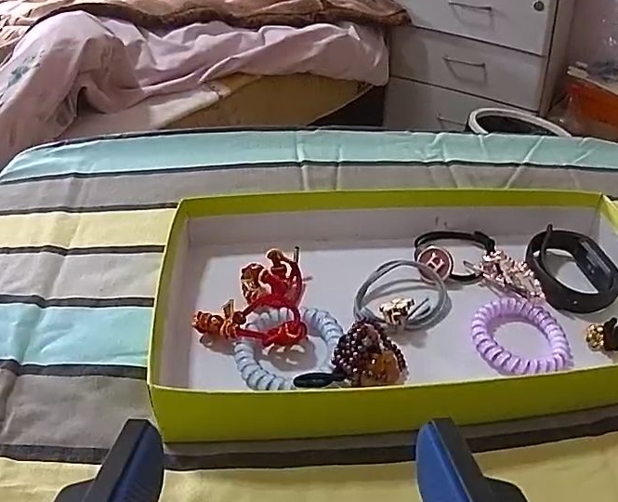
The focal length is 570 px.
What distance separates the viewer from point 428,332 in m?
0.285

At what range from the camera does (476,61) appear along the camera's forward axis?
4.064 feet

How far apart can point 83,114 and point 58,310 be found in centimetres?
58.8

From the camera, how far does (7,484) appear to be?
200 mm

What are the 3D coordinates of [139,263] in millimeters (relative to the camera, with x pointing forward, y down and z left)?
(330, 7, 101)

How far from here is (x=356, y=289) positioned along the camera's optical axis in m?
0.313

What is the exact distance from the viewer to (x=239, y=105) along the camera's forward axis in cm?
99.7

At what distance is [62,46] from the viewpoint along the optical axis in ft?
2.223

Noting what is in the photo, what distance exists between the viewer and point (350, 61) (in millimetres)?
1170

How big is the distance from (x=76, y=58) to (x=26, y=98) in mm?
104

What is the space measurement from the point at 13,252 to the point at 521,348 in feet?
1.015

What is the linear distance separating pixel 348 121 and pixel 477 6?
0.432 meters

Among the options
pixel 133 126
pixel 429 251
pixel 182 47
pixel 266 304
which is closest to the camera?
pixel 266 304

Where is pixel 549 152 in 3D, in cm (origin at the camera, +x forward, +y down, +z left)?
(47.4, -8.9, -21.5)

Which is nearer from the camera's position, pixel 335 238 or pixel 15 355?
pixel 15 355

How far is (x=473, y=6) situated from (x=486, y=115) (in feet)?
0.830

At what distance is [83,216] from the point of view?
1.229 ft

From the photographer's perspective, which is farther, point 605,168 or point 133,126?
point 133,126

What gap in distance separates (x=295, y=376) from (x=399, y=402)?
5.7 cm

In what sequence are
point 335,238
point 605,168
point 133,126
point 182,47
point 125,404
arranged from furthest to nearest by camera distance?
point 182,47, point 133,126, point 605,168, point 335,238, point 125,404

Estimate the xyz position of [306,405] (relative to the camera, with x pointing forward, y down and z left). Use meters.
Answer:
(0.216, 0.060, 0.001)

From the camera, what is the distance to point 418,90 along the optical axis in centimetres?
135.2
